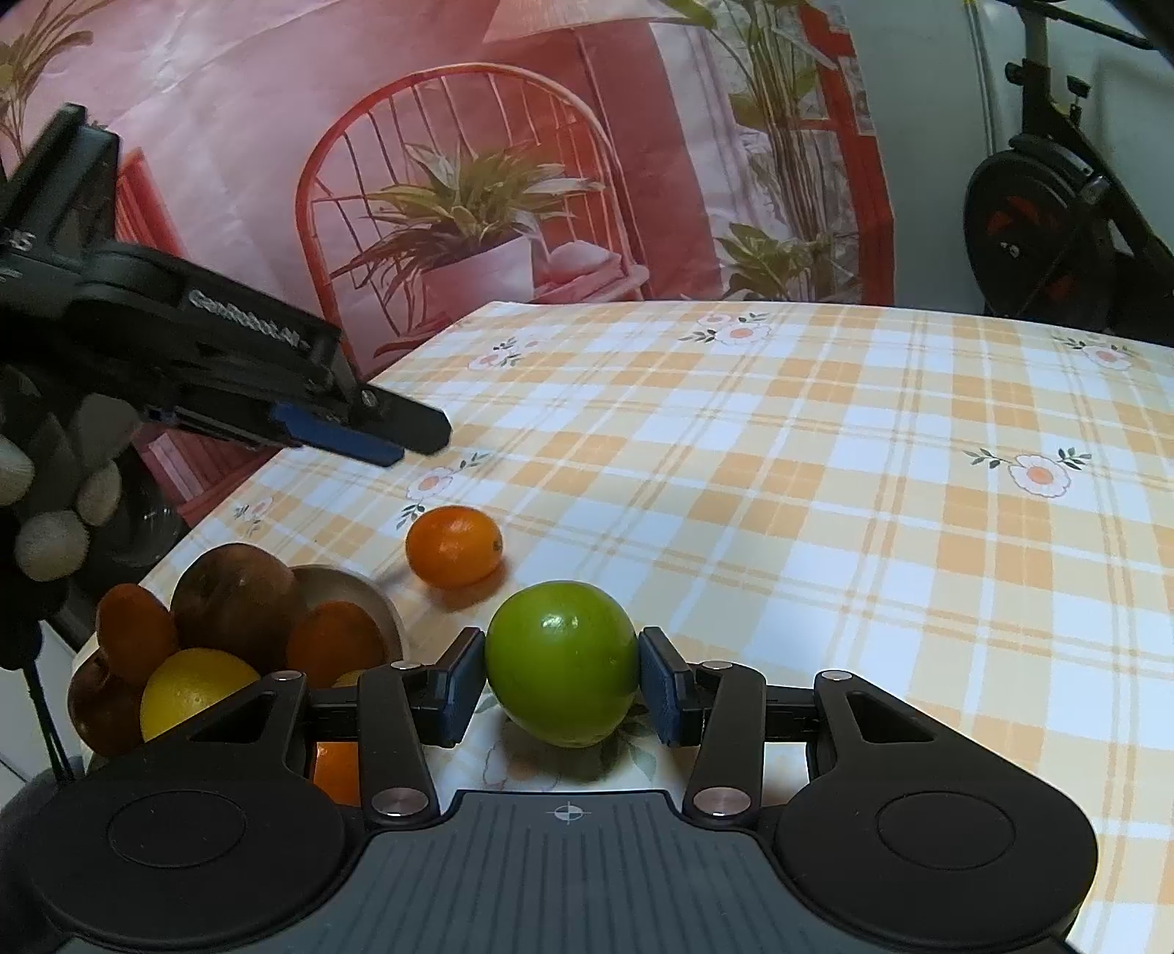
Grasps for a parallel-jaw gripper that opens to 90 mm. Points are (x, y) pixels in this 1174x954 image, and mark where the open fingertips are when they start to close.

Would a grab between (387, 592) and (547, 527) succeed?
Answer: Yes

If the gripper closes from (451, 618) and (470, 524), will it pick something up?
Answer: Yes

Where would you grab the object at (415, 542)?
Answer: [[402, 561], [529, 581]]

